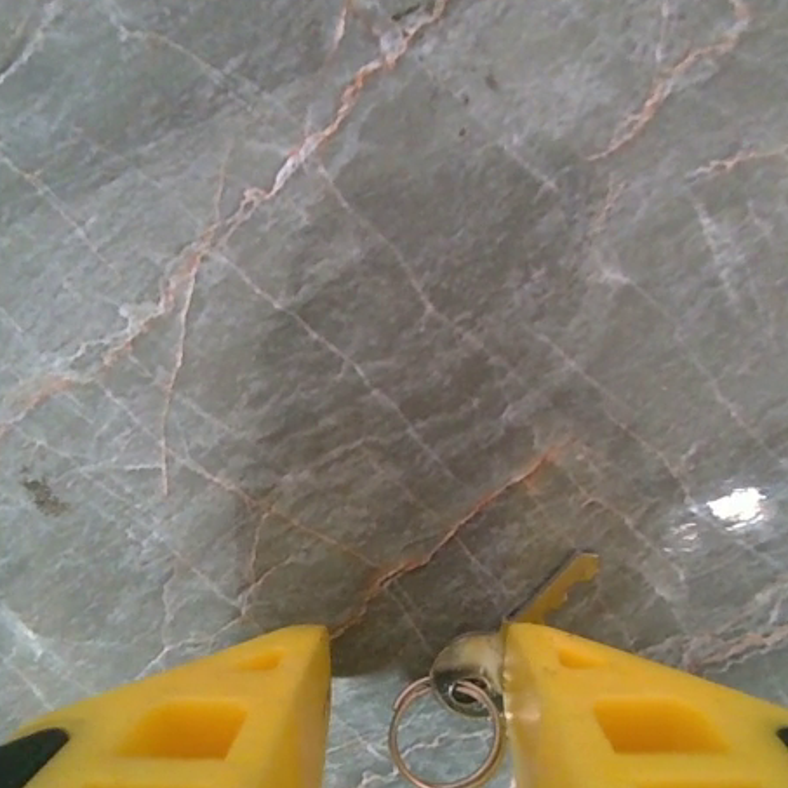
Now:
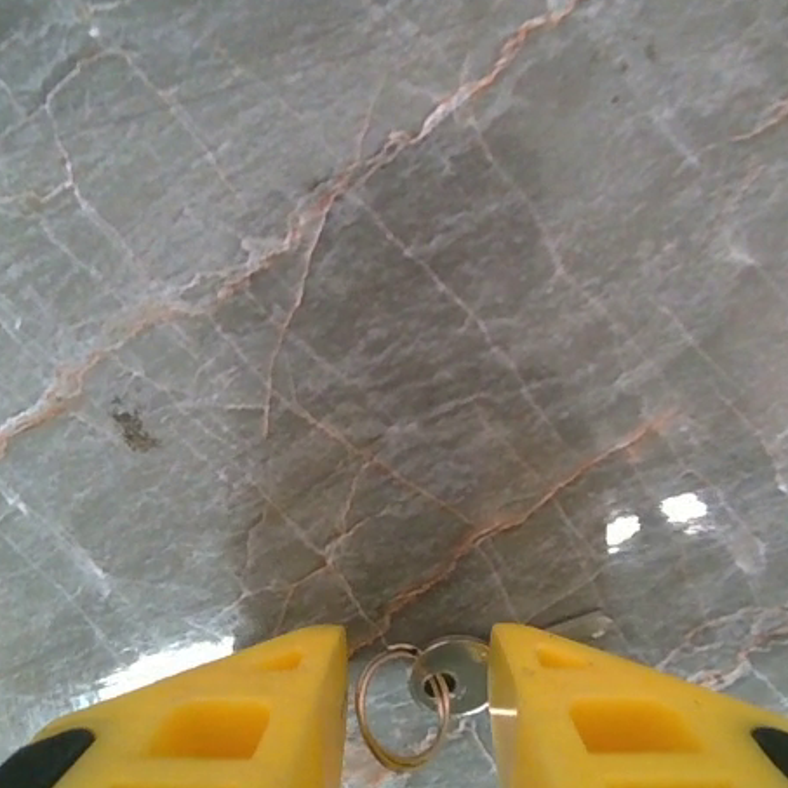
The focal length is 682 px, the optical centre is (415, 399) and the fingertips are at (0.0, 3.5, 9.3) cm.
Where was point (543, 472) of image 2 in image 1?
[441, 510]
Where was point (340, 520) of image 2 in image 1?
[248, 571]
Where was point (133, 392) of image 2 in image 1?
[38, 460]
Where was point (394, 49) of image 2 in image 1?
[237, 110]
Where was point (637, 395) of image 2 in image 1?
[527, 426]
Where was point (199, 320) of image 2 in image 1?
[90, 388]
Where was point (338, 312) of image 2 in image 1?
[218, 368]
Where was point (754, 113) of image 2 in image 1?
[607, 131]
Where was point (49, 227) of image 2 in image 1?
out of view
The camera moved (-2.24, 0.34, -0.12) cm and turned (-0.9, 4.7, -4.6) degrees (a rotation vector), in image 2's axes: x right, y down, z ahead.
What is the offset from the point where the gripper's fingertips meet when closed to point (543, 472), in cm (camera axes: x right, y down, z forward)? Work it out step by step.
In image 1: (441, 510)
Lens distortion: small
Corrected for the turn = (441, 510) rotated by (0.9, -4.7, 4.6) degrees = (377, 499)
Parallax in x = 377 - 543 = -166 px
Pixels from centre = 377 - 415 = -38 px
Depth = (focal length * move right - pixels from centre * move ahead) / parallax = (682 * (-2.24) - (-38) * (-0.12)) / (-166) = (-1527.68 - 4.56) / (-166) = -1532.24 / (-166) = 9.2 cm
Right of the camera = (x - centre x) * depth / focal length = (543 - 415) * 9.2 / 682 = 1.7 cm
Down from the camera = (y - centre y) * depth / focal length = (472 - 399) * 9.2 / 682 = 1.0 cm
Offset = (right, down, depth) - fingertips = (1.7, 1.0, 9.2) - (0.0, 3.5, 9.3) = (1.7, -2.5, -0.1) cm
Between the fingers? no
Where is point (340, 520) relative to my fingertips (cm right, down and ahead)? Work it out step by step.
In image 1: (248, 571)
Lens distortion: small
Corrected for the turn = (248, 571) rotated by (0.9, -4.7, 4.6) degrees = (175, 547)
Parallax in x = 175 - 340 = -165 px
Pixels from centre = 175 - 415 = -240 px
Depth = (focal length * move right - pixels from centre * move ahead) / parallax = (682 * (-2.24) - (-240) * (-0.12)) / (-165) = (-1527.68 - 28.8) / (-165) = -1556.48 / (-165) = 9.4 cm
Right of the camera = (x - centre x) * depth / focal length = (340 - 415) * 9.4 / 682 = -1.0 cm
Down from the camera = (y - centre y) * depth / focal length = (520 - 399) * 9.4 / 682 = 1.7 cm
Offset = (right, down, depth) - fingertips = (-1.0, 1.7, 9.4) - (0.0, 3.5, 9.3) = (-1.0, -1.8, 0.1) cm
Between the fingers? maybe
